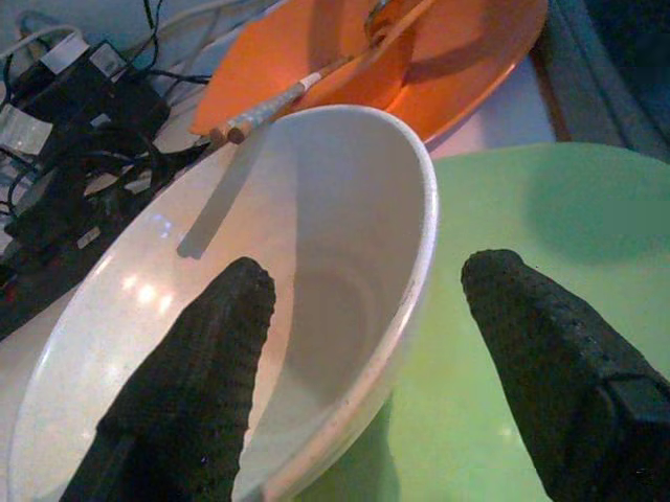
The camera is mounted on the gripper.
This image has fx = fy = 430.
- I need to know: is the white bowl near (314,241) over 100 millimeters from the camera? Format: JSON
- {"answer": true}
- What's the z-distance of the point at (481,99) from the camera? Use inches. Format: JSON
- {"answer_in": 8.9}
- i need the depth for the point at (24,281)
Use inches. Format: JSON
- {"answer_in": 15.2}
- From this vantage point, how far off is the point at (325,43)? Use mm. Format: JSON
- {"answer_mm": 330}
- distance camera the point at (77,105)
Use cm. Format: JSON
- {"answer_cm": 46.7}
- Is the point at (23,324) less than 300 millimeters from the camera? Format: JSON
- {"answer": false}
